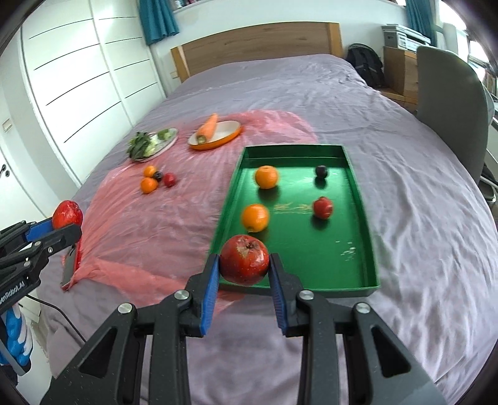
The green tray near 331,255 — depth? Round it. 24 centimeters.
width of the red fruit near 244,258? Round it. 3 centimeters.
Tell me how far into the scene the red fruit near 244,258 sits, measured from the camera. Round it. 11 centimeters.
